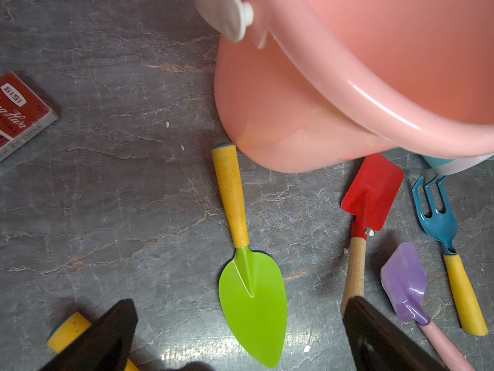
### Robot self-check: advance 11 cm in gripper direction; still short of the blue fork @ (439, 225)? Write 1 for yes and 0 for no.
1

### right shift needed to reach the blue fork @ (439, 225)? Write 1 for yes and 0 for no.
1

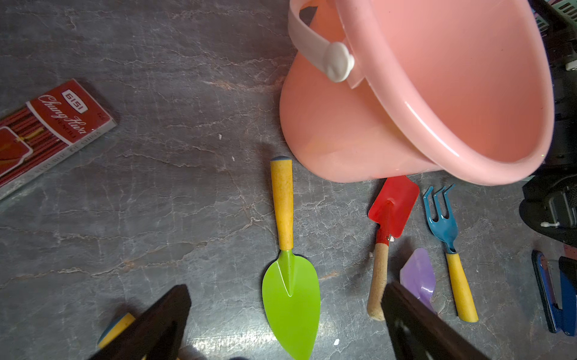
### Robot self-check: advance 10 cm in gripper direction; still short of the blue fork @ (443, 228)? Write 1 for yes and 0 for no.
1

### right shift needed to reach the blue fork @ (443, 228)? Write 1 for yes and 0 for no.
1

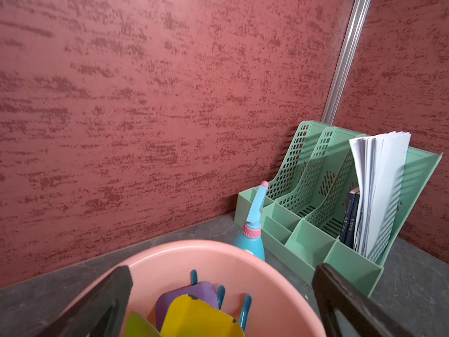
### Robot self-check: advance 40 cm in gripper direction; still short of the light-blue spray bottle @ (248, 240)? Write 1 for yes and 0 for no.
0

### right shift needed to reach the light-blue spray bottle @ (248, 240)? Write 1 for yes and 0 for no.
1

